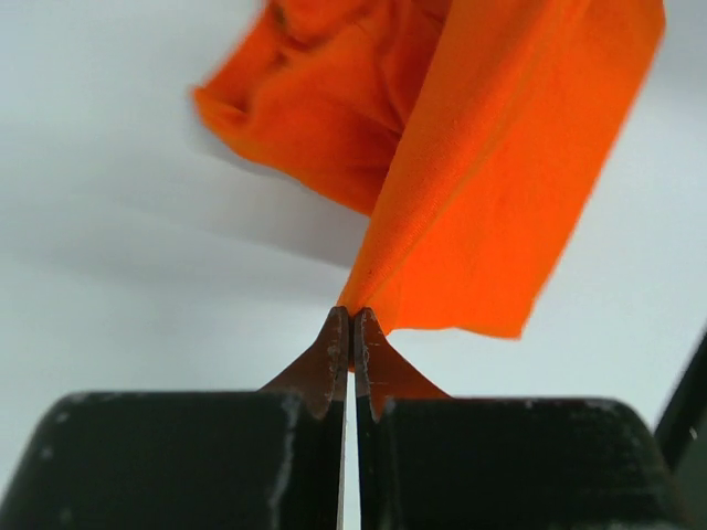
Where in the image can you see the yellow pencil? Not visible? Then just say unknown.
unknown
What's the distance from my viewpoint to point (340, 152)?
0.240 m
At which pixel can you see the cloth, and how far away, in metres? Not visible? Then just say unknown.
(486, 188), 0.250 m
